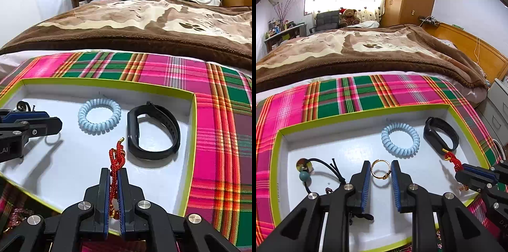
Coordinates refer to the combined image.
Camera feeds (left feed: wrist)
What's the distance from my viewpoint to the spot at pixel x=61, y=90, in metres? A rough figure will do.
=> around 0.23 m
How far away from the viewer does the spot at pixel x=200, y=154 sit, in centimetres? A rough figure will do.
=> around 15 cm
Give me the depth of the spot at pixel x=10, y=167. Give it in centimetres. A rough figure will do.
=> around 16 cm
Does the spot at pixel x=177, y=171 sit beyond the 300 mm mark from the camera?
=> no
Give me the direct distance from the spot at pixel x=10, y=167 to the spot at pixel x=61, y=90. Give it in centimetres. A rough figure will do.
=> around 13 cm
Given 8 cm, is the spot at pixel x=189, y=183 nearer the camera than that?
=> no
